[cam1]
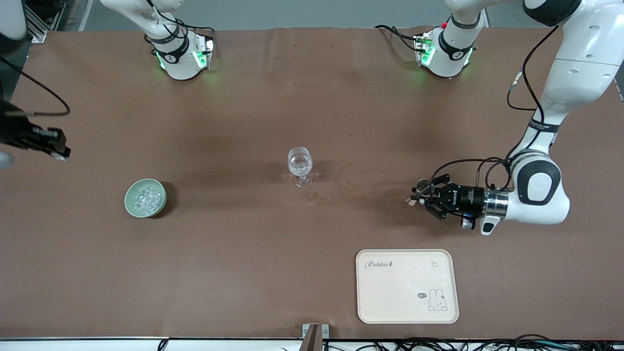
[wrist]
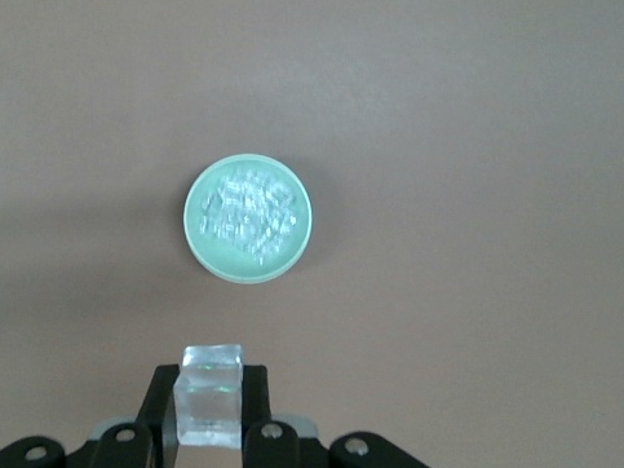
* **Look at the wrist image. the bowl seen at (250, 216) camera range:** 556 mm
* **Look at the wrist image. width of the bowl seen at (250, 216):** 139 mm
